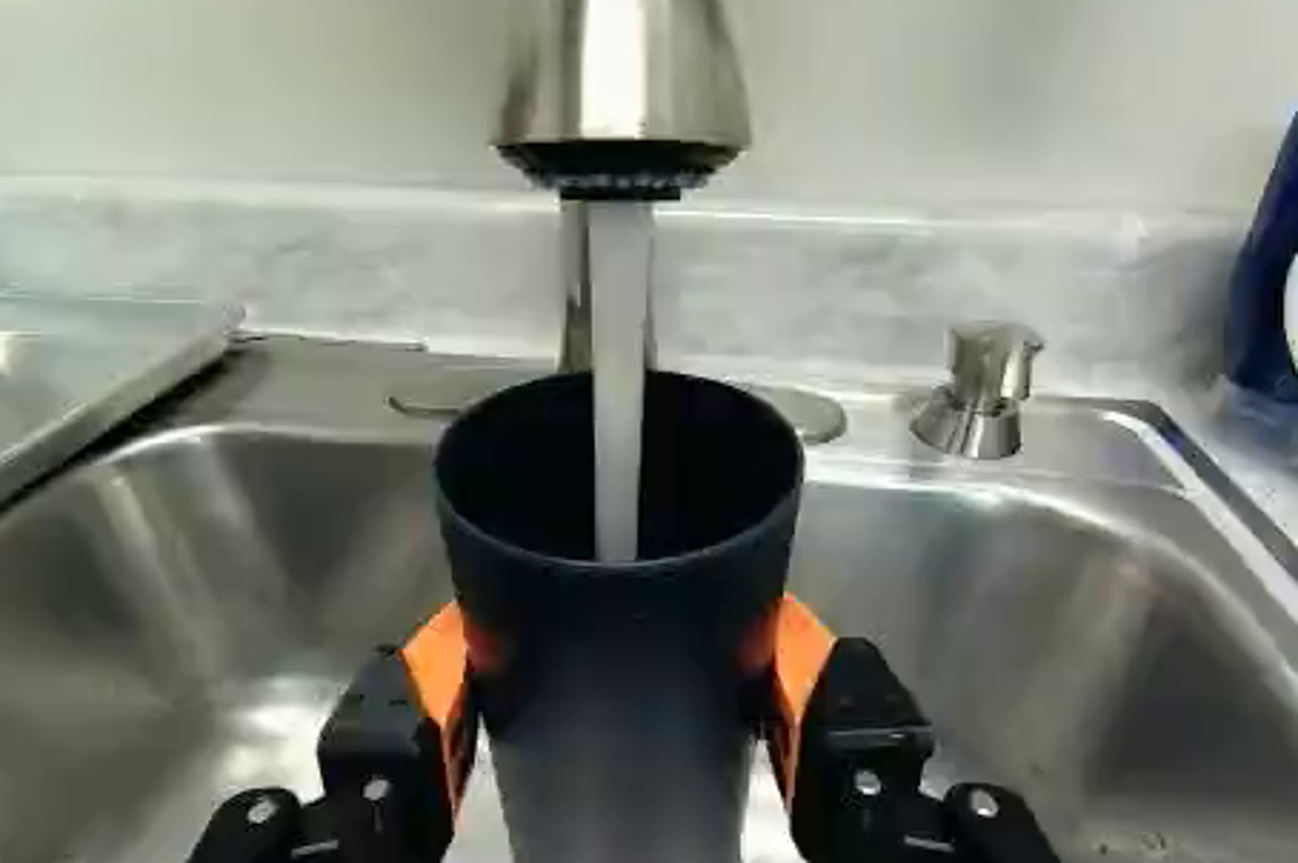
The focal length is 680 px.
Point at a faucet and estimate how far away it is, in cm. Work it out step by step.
Location: (967, 415)
Edge pixels: (960, 456), (991, 322)
Size in pixels = √((991 − 960)² + (456 − 322)²) = 138 px
True size ≈ 6.6 cm
Depth = focal length × true size / size in pixels = 680 × 6.6 / 138 = 32.5 cm
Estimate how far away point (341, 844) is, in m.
0.112
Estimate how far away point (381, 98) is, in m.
0.410
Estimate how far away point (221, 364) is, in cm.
43.1
